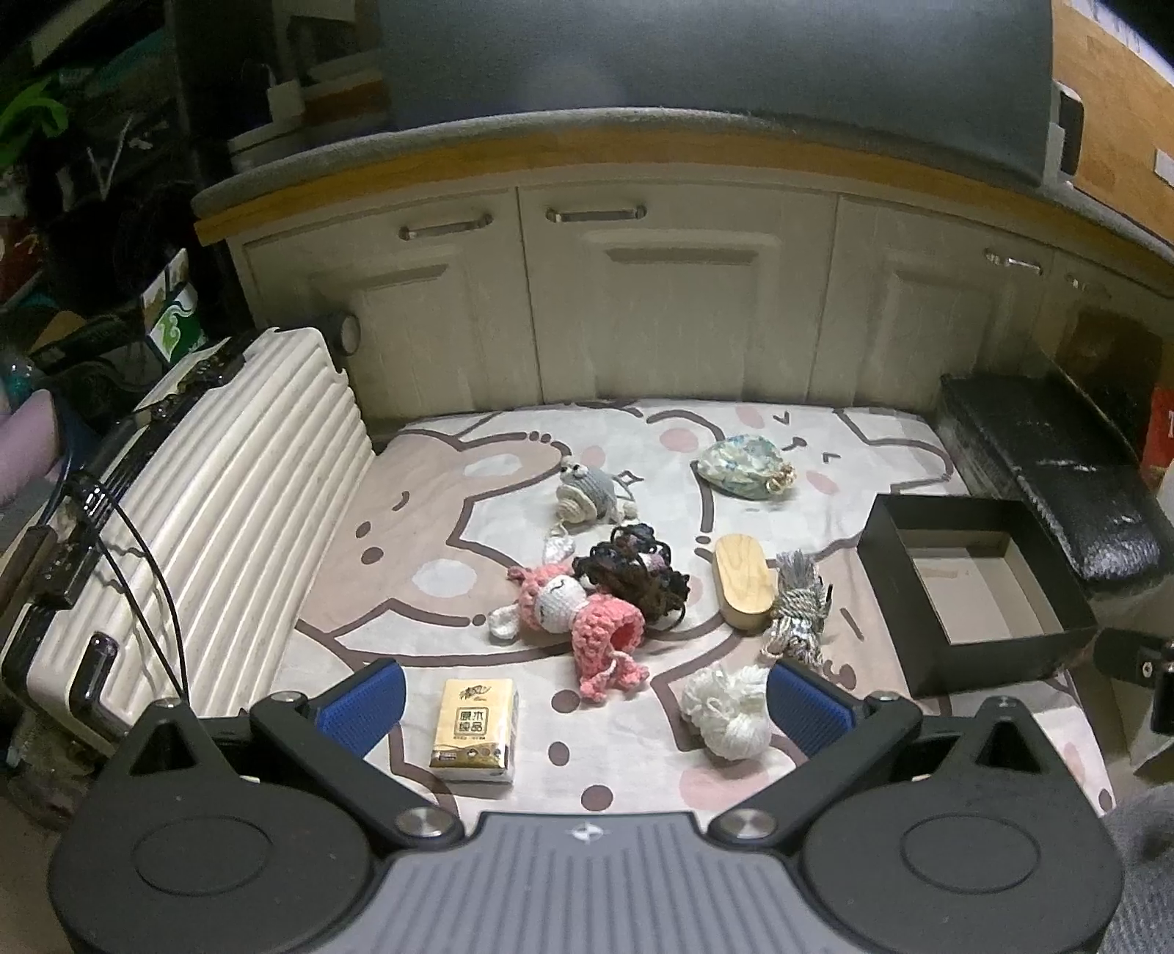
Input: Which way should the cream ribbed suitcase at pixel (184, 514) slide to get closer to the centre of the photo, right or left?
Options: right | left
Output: right
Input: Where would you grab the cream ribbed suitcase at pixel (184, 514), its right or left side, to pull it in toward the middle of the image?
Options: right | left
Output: right
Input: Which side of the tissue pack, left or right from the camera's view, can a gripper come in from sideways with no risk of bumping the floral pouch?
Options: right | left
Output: left
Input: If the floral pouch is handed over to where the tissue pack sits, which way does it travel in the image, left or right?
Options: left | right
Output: left
